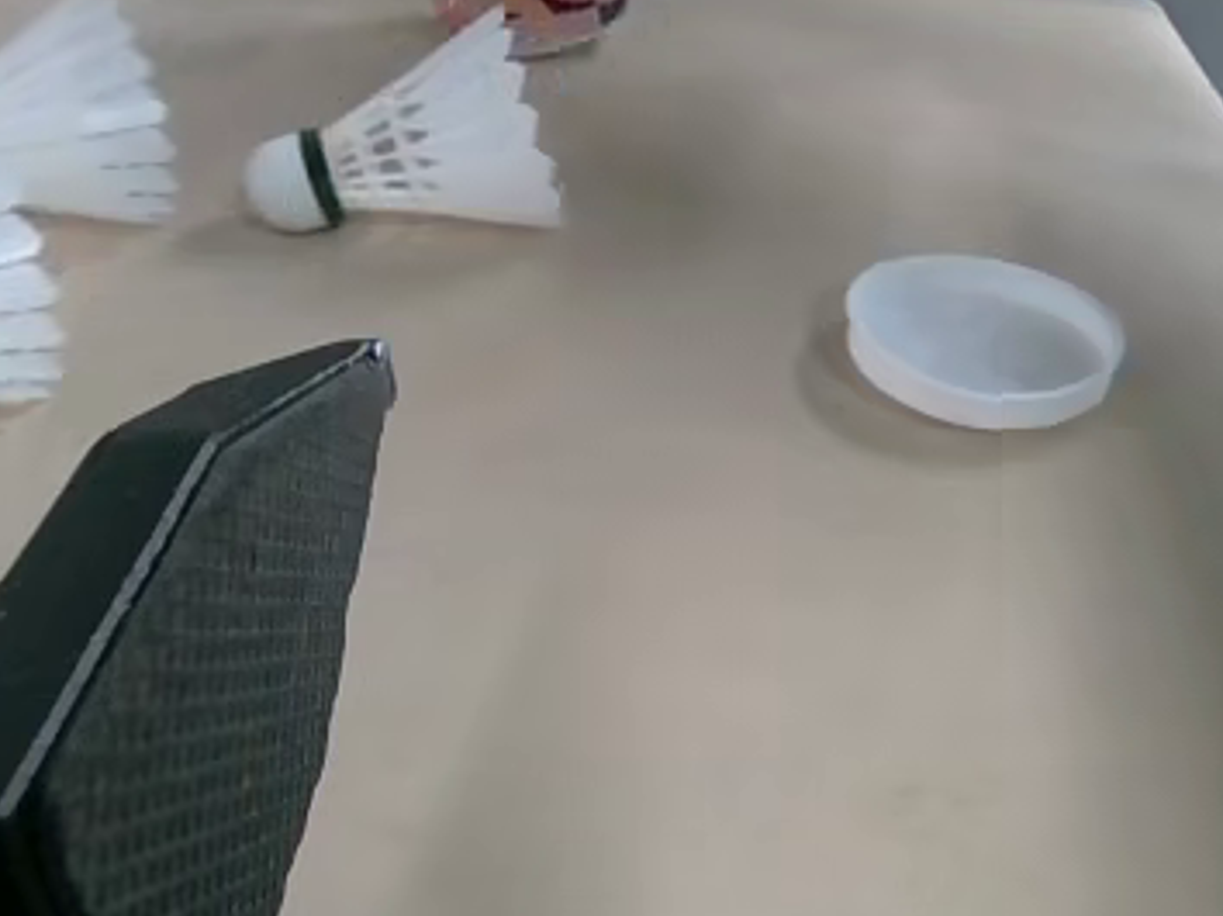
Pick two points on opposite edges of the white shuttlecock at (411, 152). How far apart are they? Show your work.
True size ≈ 7.3 cm
Endpoints: (253, 204), (533, 114)
Apparent size = √((533 - 253)² + (204 - 114)²) = 294 px
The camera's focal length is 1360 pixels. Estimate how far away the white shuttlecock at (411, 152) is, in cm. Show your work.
Distance = focal length · true size / apparent size = 1360 · 7.3 / 294 = 33.8 cm
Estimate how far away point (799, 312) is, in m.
0.339
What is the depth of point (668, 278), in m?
0.349
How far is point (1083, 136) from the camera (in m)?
0.464
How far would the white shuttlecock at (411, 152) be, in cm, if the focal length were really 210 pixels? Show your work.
Distance = focal length · true size / apparent size = 210 · 7.3 / 294 = 5.2 cm
